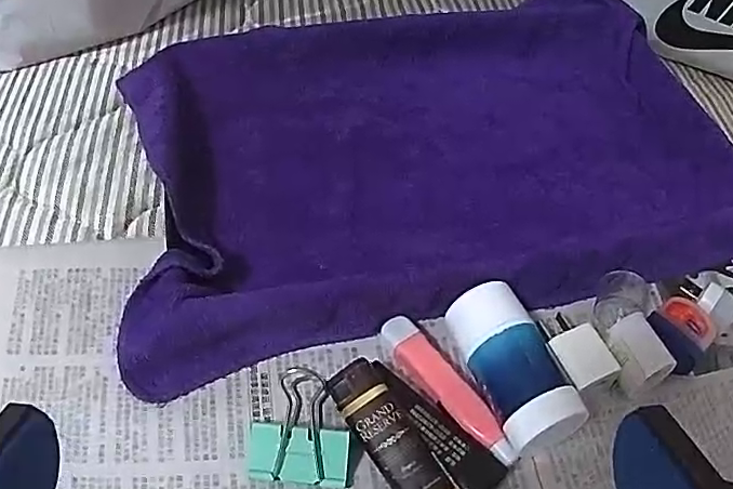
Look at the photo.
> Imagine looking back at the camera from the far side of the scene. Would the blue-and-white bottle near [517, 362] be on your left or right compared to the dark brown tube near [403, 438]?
Left
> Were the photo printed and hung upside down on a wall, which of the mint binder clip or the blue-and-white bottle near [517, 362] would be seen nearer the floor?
The blue-and-white bottle
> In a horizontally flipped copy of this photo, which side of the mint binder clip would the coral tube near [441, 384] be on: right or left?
Left
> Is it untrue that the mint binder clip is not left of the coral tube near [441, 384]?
Yes
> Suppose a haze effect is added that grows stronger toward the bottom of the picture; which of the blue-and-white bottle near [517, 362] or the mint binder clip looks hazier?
The mint binder clip
